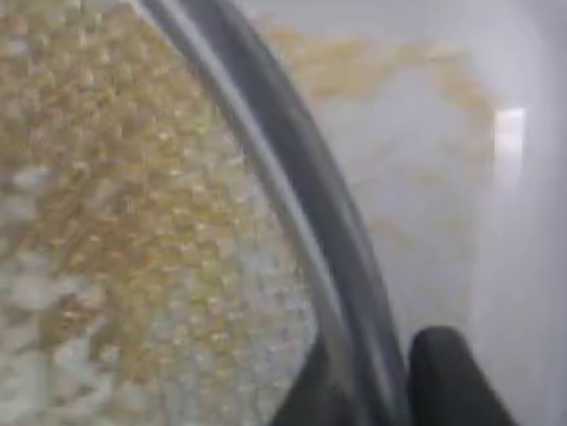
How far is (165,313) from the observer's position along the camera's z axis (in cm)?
13.1

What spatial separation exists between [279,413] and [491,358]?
0.346 ft

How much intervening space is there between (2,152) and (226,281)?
3.4 centimetres

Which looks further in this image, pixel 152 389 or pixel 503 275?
pixel 503 275

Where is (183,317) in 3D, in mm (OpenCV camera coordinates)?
(-13, 14, 131)

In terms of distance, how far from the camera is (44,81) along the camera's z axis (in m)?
0.131

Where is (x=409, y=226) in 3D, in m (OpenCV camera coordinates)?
(0.026, 0.003, 0.201)

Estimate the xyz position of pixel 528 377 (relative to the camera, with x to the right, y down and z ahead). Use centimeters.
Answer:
(5.1, 3.4, 19.8)

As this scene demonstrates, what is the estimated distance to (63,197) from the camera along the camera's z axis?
13.1cm

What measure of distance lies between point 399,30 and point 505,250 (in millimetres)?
51

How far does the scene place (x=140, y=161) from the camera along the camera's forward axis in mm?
131

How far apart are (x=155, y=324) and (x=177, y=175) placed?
2.0 centimetres

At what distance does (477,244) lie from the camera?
20.0 centimetres

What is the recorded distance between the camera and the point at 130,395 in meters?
0.131

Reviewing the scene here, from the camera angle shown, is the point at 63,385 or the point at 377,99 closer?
the point at 63,385

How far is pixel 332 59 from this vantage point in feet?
0.666

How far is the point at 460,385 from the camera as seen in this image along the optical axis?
0.338ft

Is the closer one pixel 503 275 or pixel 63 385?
pixel 63 385

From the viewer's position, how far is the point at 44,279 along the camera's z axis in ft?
0.431
